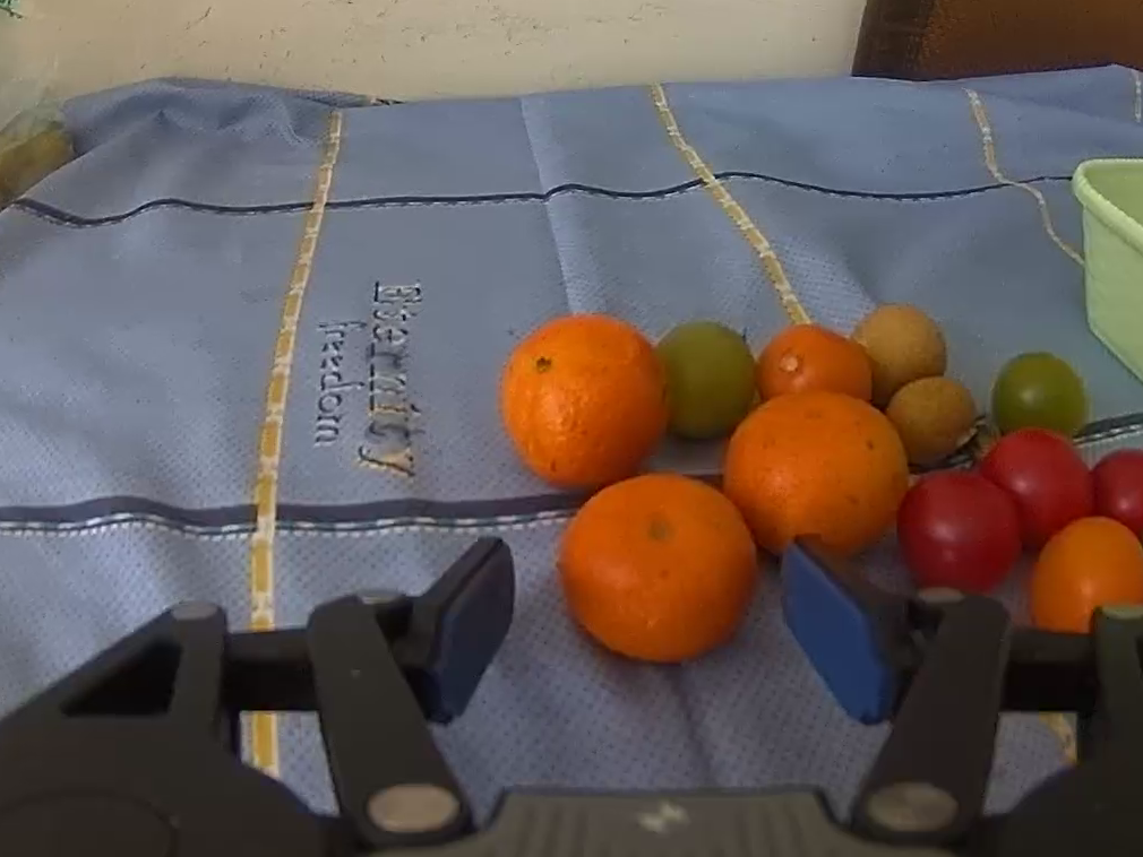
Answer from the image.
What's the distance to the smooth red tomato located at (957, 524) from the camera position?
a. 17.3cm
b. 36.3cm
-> a.
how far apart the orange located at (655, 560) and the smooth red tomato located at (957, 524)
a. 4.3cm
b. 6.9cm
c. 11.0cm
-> b.
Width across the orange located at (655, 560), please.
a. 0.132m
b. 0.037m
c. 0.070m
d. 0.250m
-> b.
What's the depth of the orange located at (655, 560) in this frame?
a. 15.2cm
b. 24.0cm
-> a.
